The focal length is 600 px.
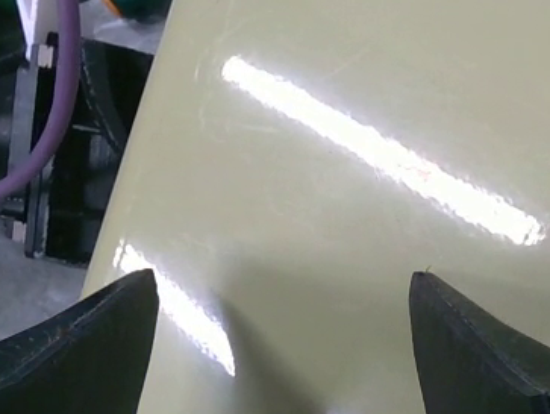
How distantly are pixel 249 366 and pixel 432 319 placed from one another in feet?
0.19

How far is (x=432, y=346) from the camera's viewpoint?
123 millimetres

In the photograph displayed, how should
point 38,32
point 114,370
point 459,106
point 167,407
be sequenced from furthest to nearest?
point 38,32, point 167,407, point 459,106, point 114,370

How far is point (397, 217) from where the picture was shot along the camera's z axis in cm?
15.2

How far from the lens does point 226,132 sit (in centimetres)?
17.2

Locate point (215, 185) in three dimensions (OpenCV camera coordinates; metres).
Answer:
(-0.017, -0.006, 0.171)

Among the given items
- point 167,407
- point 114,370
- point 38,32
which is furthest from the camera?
point 38,32

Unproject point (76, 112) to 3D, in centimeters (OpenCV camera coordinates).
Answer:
(-8.8, -4.2, 26.8)

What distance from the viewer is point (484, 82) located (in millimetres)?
148

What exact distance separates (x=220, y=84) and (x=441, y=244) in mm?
78

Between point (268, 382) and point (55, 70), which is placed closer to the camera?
point (268, 382)

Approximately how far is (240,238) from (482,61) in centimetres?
7.9

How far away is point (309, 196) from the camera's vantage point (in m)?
0.16

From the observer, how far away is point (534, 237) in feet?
0.46

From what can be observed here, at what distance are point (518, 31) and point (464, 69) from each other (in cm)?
1.6

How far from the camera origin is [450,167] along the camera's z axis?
149mm

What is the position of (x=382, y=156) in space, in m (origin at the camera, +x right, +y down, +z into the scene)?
(0.028, -0.013, 0.155)

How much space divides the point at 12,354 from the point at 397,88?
110mm

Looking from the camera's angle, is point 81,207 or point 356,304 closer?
point 356,304

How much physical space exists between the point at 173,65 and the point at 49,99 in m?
0.11

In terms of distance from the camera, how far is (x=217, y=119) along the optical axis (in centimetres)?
17.4

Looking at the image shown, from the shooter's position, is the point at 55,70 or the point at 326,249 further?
the point at 55,70

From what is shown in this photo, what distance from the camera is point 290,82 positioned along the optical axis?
0.17 m
